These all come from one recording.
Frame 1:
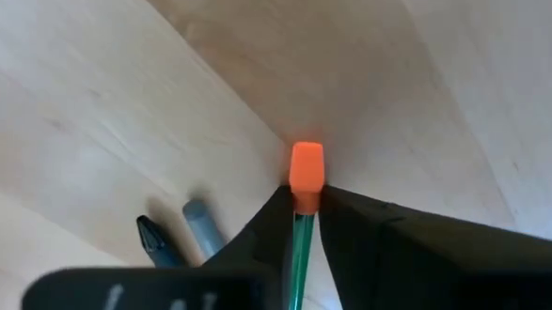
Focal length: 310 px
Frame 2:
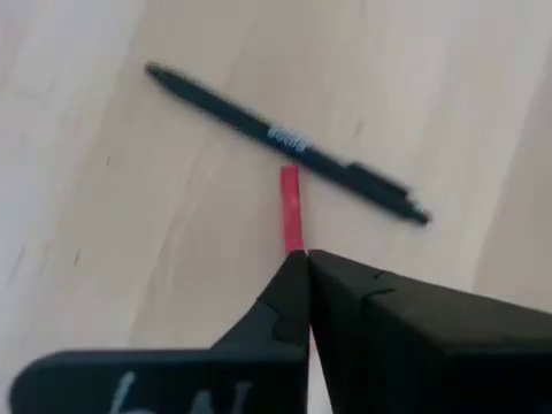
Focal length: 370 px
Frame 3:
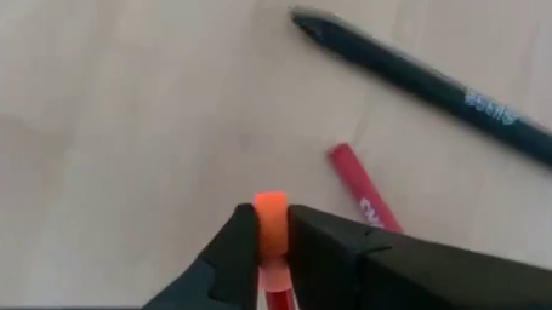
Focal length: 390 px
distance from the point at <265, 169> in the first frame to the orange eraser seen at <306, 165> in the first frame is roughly 1.5 cm
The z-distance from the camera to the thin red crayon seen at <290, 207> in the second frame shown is 17.0 cm.
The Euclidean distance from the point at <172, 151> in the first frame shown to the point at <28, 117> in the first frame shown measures 4.4 cm.
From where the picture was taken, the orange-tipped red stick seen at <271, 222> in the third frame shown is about 9.8 cm away.
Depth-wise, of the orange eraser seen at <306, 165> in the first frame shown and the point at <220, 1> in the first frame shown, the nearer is the point at <220, 1> in the first frame shown.
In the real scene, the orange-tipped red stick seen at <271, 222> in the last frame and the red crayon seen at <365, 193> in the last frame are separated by 5.3 cm, point to point.
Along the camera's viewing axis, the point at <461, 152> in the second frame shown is 17.6 cm out.
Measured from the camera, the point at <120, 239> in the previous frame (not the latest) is 16.9 cm away.
